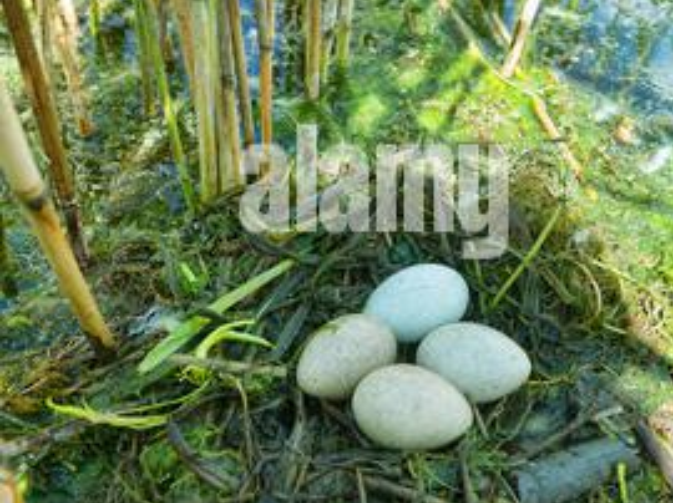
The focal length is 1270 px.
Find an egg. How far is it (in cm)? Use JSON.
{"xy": [410, 409], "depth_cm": 54.2}
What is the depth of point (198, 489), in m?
0.549
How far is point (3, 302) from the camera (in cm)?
65.0
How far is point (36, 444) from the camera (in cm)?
55.2
